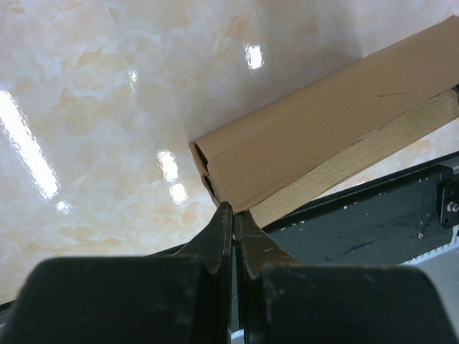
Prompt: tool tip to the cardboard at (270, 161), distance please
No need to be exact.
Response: ~3 centimeters

